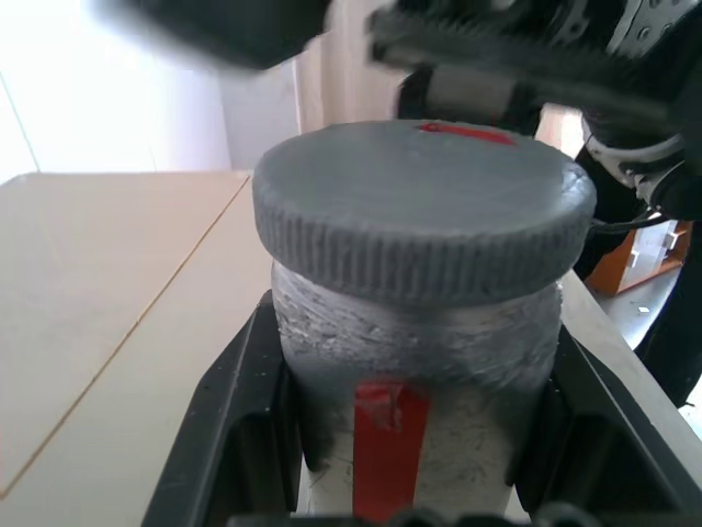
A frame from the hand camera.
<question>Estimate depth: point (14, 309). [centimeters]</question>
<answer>38.9 cm</answer>
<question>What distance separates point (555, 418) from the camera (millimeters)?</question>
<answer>63 mm</answer>
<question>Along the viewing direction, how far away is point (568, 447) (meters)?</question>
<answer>0.061 m</answer>
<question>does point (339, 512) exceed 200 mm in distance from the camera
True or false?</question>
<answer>false</answer>
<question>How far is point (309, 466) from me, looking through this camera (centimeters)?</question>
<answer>7.5 cm</answer>
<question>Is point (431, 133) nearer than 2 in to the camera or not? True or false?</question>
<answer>false</answer>
